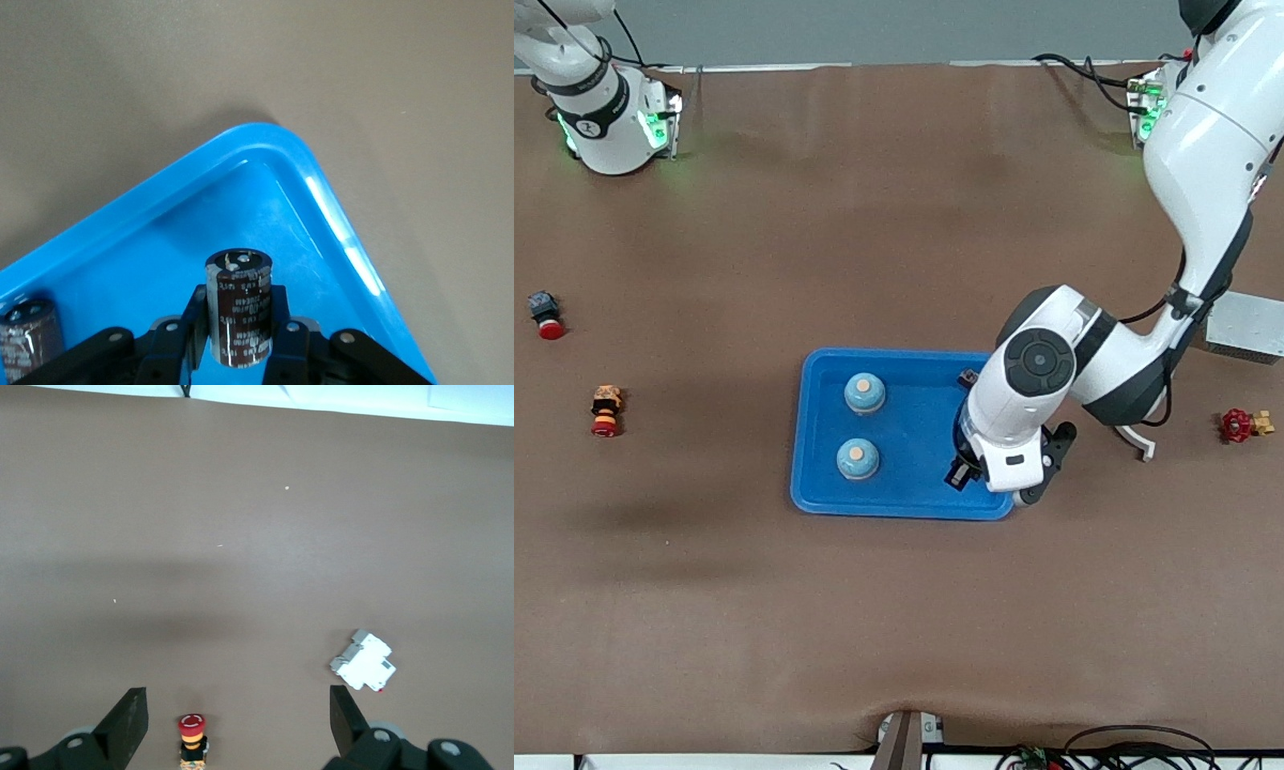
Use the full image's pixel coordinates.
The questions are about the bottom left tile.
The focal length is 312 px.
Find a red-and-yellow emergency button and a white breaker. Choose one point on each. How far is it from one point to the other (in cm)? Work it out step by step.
Red-and-yellow emergency button: at (192, 734), depth ~ 42.4 cm
White breaker: at (365, 662), depth ~ 44.1 cm
Offset across the image ~ 26.0 cm
Depth offset = 44.1 - 42.4 = 1.7 cm
Straight-line distance = sqrt(offset across the image**2 + depth offset**2) = sqrt(26.0**2 + 1.7**2) = 26.1 cm
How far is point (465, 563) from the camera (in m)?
0.48
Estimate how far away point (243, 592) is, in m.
0.45
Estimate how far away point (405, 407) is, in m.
0.46
